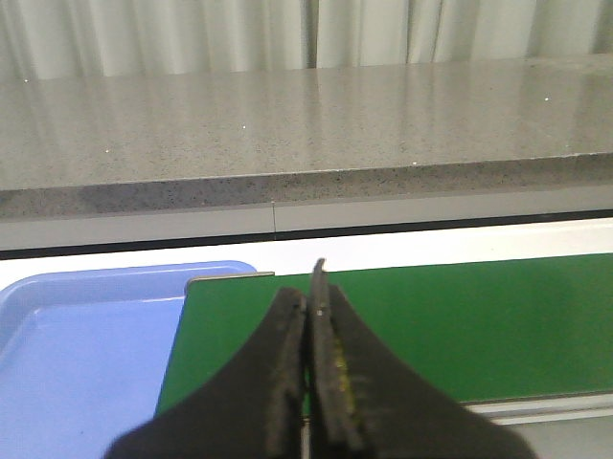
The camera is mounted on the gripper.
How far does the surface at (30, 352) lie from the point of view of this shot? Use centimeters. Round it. roughly 44cm
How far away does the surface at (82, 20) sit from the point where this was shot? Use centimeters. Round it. roughly 105cm
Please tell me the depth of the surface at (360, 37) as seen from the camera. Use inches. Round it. roughly 43in
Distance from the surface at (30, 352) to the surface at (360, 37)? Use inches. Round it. roughly 36in
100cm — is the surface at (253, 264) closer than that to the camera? yes
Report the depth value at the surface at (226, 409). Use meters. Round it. roughly 0.07m
